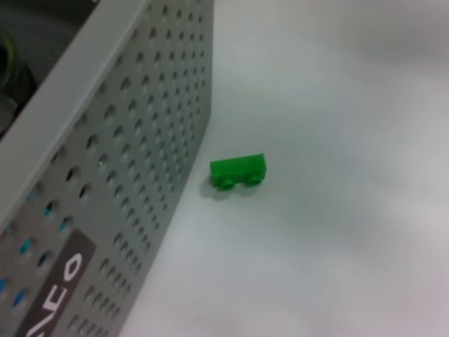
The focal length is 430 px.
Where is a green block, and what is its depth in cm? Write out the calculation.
Pixel: (243, 170)
Edges: (212, 176), (266, 168)
Apparent size = sqrt((266 - 212)^2 + (176 - 168)^2) = 55 px
Real size: about 3.1 cm
Depth = focal length * real size / apparent size = 430 * 3.1 / 55 = 24.2 cm
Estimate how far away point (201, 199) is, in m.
0.248
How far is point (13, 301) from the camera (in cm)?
10.2
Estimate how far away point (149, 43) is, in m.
0.130
